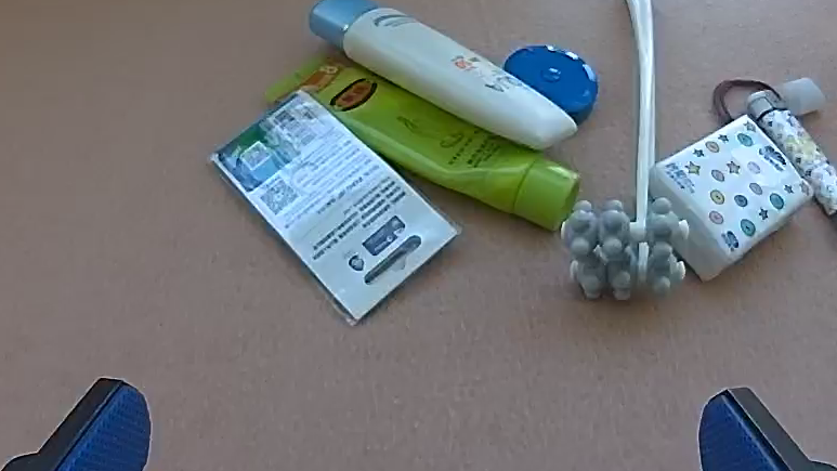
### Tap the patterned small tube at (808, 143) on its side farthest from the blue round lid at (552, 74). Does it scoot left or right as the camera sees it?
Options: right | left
left

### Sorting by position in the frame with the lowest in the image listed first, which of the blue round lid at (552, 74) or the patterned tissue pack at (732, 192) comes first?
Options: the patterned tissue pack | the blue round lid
the patterned tissue pack

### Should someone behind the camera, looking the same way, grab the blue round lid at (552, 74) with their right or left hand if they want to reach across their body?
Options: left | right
left

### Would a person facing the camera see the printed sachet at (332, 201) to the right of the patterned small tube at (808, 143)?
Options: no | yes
yes

